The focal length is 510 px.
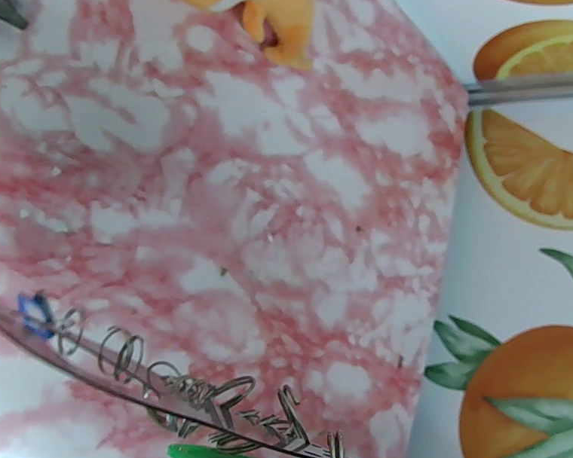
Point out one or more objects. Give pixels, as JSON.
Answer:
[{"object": "small metal ring", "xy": [338, 456]}]

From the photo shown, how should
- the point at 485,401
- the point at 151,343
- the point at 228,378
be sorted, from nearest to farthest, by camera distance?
1. the point at 151,343
2. the point at 228,378
3. the point at 485,401

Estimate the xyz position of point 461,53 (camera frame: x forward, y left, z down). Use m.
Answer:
(0.721, -0.264, -0.275)

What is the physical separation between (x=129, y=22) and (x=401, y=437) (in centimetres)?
59.8

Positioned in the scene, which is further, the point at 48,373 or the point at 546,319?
the point at 546,319

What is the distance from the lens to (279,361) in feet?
1.563

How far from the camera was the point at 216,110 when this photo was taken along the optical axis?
42.0cm

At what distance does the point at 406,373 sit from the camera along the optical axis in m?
0.649

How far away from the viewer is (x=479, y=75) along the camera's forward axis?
76.8 centimetres

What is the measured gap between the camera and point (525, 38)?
638mm

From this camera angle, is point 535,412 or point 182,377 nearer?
point 182,377

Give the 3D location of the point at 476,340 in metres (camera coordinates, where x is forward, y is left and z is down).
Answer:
(0.690, -0.273, 0.161)

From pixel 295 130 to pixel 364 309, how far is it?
0.222 metres

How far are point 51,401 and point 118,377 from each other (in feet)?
0.192

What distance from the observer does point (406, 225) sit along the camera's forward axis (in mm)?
639

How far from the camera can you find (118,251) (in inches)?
14.05

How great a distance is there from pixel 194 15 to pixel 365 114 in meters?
0.248

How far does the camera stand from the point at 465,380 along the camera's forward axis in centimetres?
68.1
